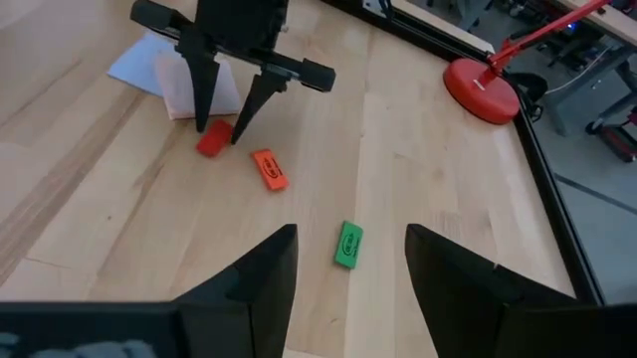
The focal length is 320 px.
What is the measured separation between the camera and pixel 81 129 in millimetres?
274

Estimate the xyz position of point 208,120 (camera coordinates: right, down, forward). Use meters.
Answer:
(-0.115, -0.062, 0.331)

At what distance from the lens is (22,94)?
0.272m

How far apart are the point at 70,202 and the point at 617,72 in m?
4.005

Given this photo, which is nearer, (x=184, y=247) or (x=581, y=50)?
(x=184, y=247)

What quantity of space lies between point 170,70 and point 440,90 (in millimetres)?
422

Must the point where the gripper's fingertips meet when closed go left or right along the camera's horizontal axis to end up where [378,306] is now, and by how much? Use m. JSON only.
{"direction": "right", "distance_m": 0.042}

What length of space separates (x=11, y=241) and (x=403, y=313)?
0.997 feet

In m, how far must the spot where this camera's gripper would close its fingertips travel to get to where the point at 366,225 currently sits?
0.228

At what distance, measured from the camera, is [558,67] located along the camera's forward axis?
3482mm

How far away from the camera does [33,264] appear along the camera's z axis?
0.694ft

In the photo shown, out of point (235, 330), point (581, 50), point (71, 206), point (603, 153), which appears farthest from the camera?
point (581, 50)

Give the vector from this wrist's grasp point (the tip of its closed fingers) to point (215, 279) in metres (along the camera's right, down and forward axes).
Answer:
(-0.032, 0.002, -0.043)

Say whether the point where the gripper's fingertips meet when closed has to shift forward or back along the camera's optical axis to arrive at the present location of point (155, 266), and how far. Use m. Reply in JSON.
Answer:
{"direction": "forward", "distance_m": 0.129}

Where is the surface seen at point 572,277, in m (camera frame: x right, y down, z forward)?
(0.317, 0.122, 0.400)

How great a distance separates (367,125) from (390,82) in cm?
12.7

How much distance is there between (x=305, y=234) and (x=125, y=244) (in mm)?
145

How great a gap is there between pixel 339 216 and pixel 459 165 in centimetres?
22.1

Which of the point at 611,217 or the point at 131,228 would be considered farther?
the point at 611,217

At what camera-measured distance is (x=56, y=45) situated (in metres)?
0.312

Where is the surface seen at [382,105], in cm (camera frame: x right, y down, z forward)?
(8.9, -10.7, 46.0)

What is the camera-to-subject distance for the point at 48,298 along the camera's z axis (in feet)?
0.670

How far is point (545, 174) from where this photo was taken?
0.487 meters

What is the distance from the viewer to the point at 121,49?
1.116 feet

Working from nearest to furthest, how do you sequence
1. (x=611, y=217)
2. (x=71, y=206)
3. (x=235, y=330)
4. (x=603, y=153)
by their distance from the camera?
(x=235, y=330), (x=71, y=206), (x=611, y=217), (x=603, y=153)

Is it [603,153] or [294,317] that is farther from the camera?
[603,153]

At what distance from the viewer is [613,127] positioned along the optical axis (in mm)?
2876
